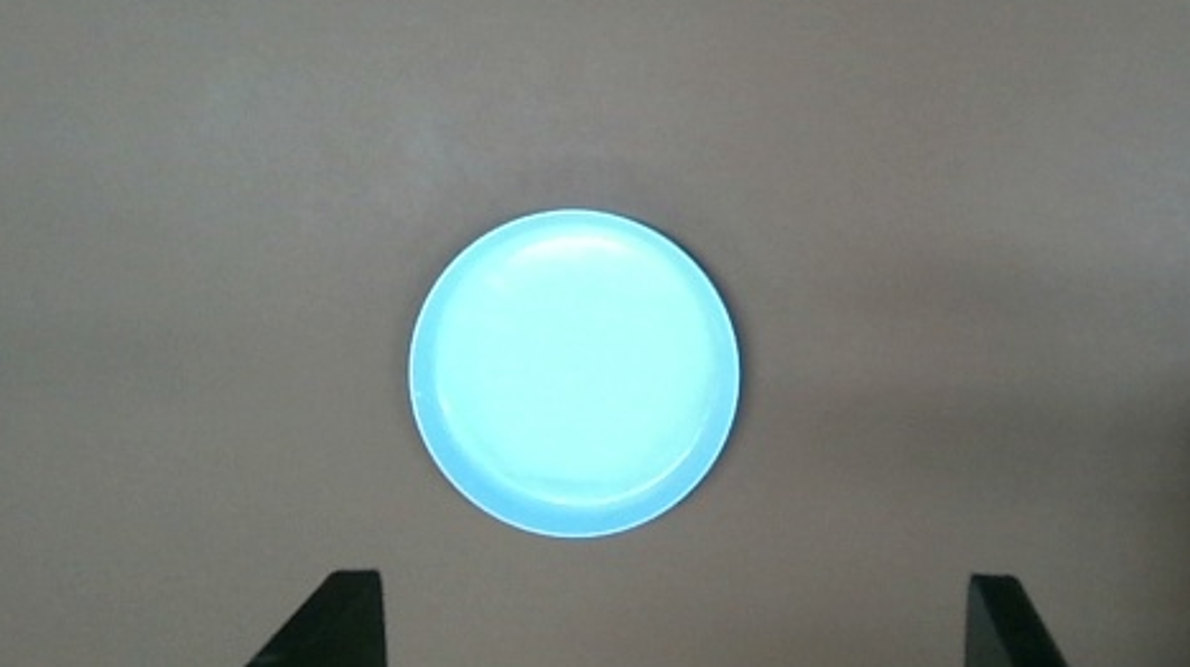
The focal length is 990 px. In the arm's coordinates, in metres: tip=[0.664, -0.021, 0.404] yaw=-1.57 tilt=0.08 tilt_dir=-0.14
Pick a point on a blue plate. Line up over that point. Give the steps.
Blue plate: at (572, 342)
Where the gripper would land: (713, 363)
Error right in the picture ~ -0.081 m
Error up in the picture ~ 0.013 m
Picture right, in the arm's axes = (cos(yaw), sin(yaw)) = (cos(-1.57), sin(-1.57)) = (0.001, -1.000)
Picture up, in the arm's axes = (-sin(yaw), cos(yaw)) = (1.000, 0.001)
Move = error right * picture right + error up * picture up = -0.081 * (0.001, -1.000) + 0.013 * (1.000, 0.001) = (0.013, 0.081) m
Target = tip + move = (0.664, -0.021) + (0.013, 0.081) = (0.677, 0.060) m
Distance to move = sqrt(0.013**2 + 0.081**2) = 0.082 m
Already lined up (within 0.02 m)? 0.082 >= 0.02, so no
